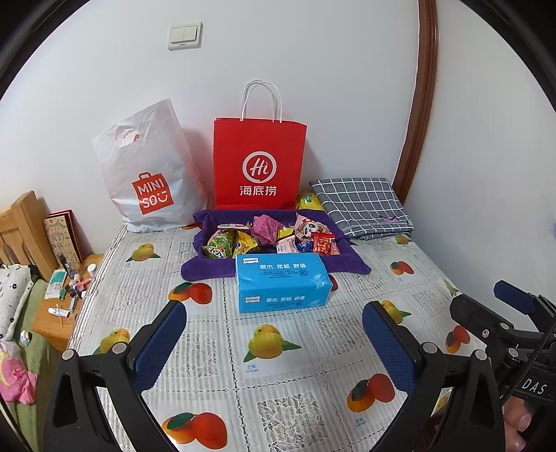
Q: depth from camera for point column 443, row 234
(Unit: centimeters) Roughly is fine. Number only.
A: 58
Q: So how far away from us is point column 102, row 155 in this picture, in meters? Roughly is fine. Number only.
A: 0.35
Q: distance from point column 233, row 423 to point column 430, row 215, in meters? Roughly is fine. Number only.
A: 0.84
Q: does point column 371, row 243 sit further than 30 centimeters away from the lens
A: Yes
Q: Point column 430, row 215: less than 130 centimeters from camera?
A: Yes
